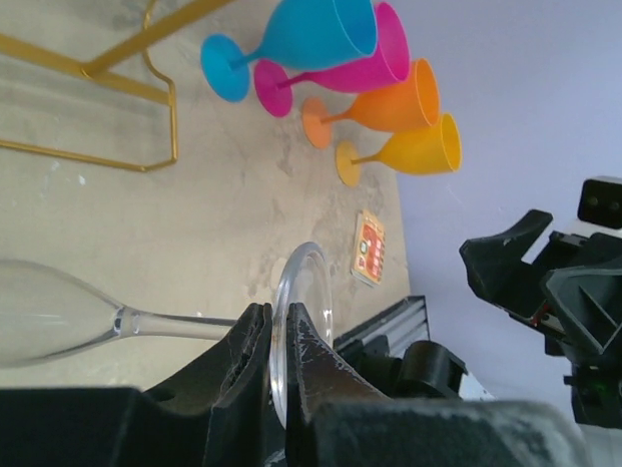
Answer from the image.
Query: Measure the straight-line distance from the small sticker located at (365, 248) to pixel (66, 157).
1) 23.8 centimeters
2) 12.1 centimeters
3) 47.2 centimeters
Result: 3)
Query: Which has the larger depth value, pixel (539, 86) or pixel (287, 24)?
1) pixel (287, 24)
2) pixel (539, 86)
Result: 2)
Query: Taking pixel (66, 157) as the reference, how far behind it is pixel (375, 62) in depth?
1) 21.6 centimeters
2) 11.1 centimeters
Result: 2)
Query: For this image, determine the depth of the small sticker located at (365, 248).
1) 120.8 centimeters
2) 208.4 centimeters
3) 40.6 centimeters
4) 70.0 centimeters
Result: 4)
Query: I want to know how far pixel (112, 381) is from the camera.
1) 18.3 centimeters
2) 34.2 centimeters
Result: 2)
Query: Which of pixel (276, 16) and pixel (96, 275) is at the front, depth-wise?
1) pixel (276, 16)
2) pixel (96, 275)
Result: 2)
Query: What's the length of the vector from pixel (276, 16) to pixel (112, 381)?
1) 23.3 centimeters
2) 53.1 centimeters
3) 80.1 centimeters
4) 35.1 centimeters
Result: 4)
